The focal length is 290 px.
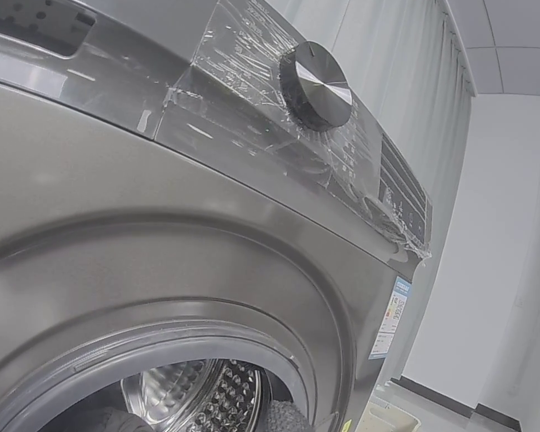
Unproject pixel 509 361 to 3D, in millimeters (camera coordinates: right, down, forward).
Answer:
(1901, 1011, 1634)

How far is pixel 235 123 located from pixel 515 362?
265.9 centimetres

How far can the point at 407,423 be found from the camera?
700 millimetres

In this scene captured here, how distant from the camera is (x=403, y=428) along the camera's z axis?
69.7 centimetres

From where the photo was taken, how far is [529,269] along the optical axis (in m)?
1.756

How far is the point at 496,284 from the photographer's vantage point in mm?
1831

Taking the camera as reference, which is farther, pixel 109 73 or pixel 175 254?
pixel 175 254

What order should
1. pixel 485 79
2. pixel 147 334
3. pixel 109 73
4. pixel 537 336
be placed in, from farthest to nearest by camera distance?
pixel 485 79 → pixel 537 336 → pixel 147 334 → pixel 109 73

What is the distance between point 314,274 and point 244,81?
0.149 meters

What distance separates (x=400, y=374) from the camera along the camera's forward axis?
2.031 m

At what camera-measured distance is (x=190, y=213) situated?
0.501 feet

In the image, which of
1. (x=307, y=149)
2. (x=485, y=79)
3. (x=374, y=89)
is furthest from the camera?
(x=485, y=79)

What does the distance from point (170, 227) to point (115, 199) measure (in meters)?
0.035

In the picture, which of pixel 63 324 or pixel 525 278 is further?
pixel 525 278

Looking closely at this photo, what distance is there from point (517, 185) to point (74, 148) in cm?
280.9

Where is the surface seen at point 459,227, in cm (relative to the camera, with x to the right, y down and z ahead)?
(155.5, 2.7, 214.2)

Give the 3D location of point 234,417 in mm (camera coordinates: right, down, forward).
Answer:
(-67, 359, 434)

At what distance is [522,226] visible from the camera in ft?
6.067

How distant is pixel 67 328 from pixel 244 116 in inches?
5.71

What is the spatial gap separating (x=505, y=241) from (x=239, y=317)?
2.530 m

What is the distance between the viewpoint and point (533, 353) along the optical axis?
1.546 meters

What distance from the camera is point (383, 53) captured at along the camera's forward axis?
4.055 feet
